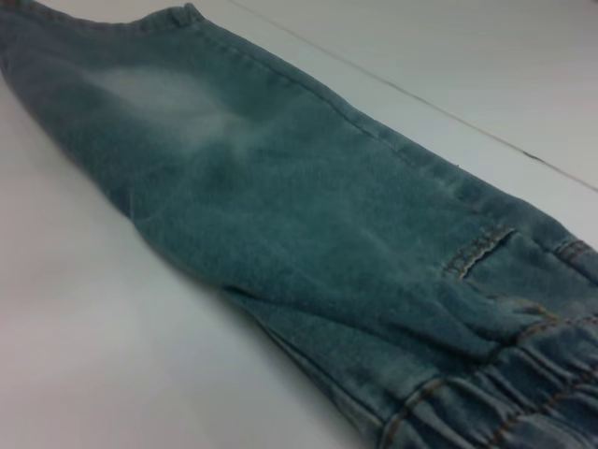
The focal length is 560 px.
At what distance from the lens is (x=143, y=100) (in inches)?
15.91

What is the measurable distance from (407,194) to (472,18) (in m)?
0.47

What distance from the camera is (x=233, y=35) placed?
50.8 cm

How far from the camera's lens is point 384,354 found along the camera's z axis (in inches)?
9.82

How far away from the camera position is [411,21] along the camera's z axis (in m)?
0.68

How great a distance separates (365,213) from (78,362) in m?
0.17

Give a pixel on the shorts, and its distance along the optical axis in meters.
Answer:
[328, 253], 0.296 meters

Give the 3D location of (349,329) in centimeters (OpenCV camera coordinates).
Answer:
(2.0, 4.7, 25.8)

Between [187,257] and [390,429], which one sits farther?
[187,257]

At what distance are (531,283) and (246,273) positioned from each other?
0.487 feet

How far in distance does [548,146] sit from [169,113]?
28.5cm

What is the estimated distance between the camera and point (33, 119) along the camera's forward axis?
0.38 m

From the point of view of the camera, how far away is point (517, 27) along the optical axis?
0.71 meters

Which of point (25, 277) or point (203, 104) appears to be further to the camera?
point (203, 104)

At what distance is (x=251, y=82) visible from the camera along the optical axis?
0.45m

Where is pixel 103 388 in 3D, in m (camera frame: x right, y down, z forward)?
(-0.079, 0.063, 0.222)

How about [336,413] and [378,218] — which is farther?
[378,218]

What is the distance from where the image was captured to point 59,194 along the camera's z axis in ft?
1.03
